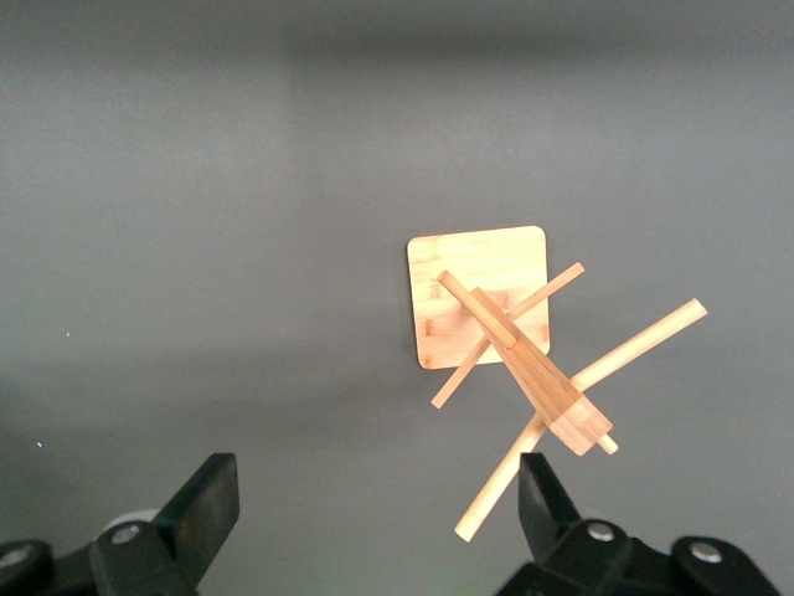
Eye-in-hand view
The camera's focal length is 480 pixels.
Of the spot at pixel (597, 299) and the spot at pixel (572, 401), the spot at pixel (597, 299) is lower.
